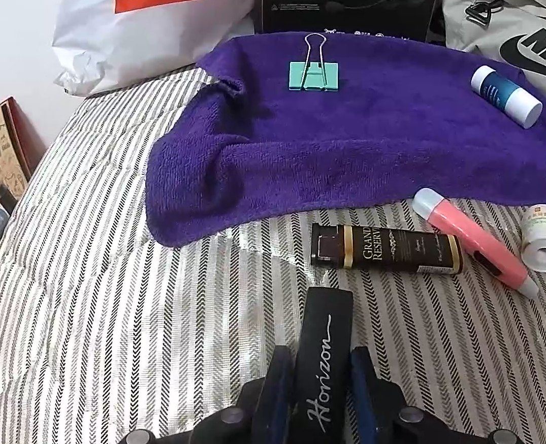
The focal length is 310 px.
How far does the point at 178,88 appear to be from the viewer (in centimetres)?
29.1

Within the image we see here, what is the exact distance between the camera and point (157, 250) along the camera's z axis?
0.16 metres

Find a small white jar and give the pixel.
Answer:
(544,245)

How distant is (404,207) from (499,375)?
0.10m

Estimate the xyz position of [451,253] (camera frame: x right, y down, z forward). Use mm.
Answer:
(88, 13, 136)

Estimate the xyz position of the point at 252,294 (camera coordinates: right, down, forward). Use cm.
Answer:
(-1.0, 3.3, 14.0)

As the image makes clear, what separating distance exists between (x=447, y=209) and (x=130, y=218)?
18.5 centimetres

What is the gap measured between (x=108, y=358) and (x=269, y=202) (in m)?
0.11

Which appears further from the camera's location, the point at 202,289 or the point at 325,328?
the point at 202,289

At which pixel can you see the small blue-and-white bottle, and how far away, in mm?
(506, 95), 226 mm

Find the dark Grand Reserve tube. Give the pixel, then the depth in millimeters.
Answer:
[388,250], 139 millimeters

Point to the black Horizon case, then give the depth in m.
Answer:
(320, 381), 0.100 m

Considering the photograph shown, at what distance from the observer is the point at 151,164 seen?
0.452ft

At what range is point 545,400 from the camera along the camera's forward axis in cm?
8.7

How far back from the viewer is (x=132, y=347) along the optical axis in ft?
0.42

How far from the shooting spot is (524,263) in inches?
5.41

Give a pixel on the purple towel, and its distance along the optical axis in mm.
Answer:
(365, 143), 146 mm

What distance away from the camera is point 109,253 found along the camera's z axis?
16.5 cm

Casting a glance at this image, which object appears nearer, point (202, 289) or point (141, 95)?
point (202, 289)

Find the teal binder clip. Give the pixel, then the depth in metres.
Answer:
[313, 75], 0.247 metres

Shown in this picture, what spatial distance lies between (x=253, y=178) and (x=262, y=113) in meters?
0.10

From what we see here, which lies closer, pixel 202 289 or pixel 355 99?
pixel 202 289

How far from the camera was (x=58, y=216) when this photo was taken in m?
0.19
